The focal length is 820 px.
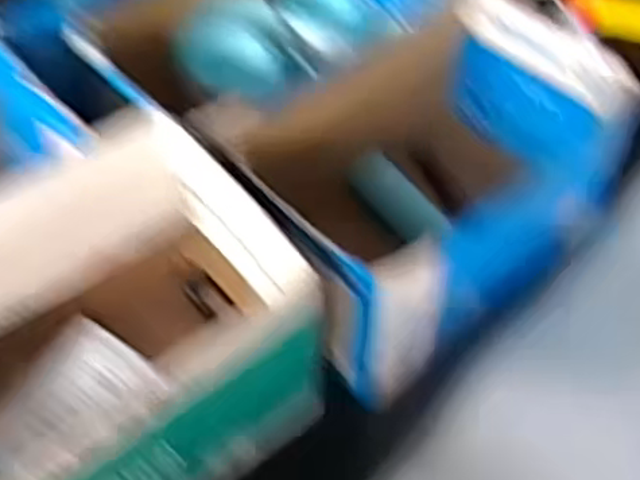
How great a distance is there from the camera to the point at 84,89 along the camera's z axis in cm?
69.2

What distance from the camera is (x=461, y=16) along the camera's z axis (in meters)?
0.697

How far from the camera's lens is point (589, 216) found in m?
0.687

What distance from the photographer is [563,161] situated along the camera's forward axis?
2.210 ft

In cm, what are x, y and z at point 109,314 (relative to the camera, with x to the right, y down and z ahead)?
(-16.8, 5.9, 67.2)

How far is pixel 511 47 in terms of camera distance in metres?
0.682

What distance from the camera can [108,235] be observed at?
571 millimetres

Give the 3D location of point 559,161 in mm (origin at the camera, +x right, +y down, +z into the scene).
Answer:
(204, -68, 679)

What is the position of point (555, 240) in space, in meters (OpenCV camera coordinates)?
(0.195, 0.000, 0.665)

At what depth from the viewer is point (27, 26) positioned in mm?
685

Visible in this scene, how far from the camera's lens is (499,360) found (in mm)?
911

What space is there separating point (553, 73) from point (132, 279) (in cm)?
38.3

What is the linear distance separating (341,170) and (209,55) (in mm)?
152

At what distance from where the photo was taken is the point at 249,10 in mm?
716

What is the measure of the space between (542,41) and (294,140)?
0.230 meters

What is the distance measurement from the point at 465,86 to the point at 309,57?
0.147 metres

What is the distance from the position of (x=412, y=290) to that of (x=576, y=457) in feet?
1.228
